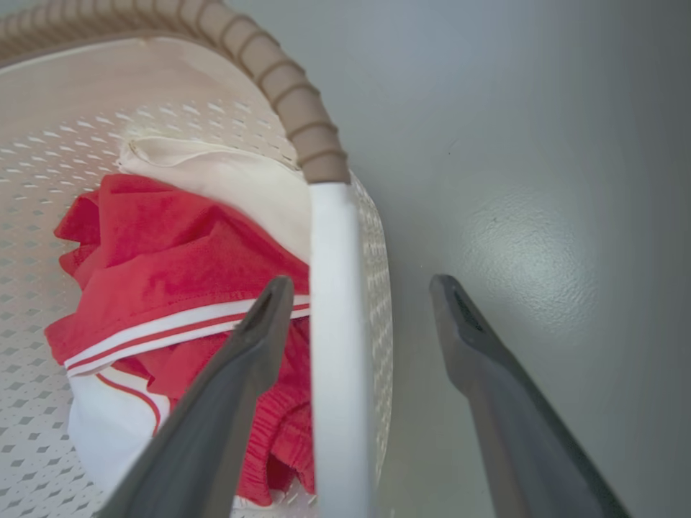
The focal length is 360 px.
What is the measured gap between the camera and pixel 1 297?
0.22m

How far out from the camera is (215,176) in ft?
0.63

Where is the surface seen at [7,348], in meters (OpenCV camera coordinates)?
(-0.198, 0.053, 0.199)

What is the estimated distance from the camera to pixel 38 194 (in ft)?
0.69

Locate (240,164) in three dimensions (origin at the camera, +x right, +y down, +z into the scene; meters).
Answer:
(-0.056, -0.050, 0.187)

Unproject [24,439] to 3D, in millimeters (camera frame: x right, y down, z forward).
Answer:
(-188, 106, 197)

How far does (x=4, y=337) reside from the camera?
19.8 cm

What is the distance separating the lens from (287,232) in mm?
186

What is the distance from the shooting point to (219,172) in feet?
0.63

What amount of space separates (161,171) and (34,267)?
0.13 meters

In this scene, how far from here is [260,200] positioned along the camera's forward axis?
0.621 feet

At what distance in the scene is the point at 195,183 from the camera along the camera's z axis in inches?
7.64

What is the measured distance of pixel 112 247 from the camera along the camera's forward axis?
18.2 cm
